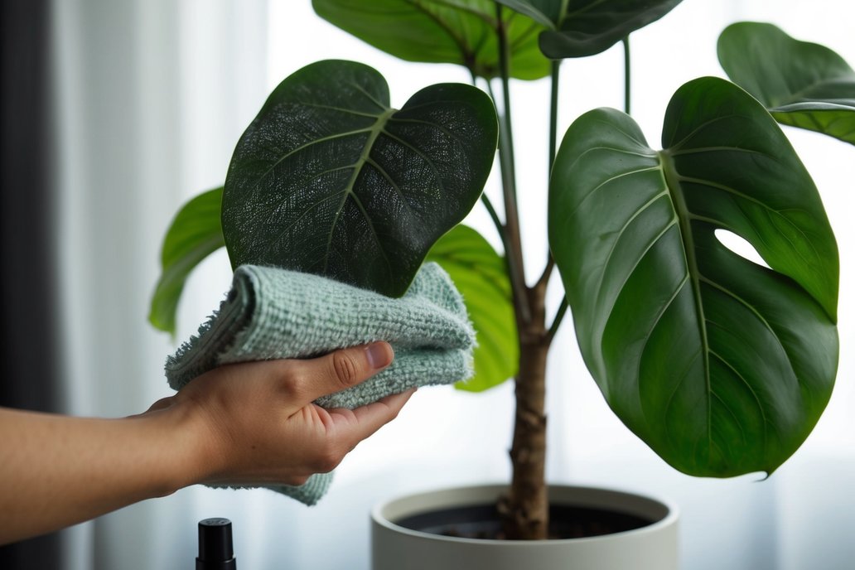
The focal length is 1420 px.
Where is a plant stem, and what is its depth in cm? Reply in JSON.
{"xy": [532, 345], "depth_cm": 98.1}
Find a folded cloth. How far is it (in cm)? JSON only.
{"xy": [334, 326], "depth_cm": 77.0}
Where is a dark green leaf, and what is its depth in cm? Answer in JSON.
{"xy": [693, 292], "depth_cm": 82.1}
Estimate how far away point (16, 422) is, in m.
0.713
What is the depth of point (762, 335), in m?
0.814
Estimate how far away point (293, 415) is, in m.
0.788
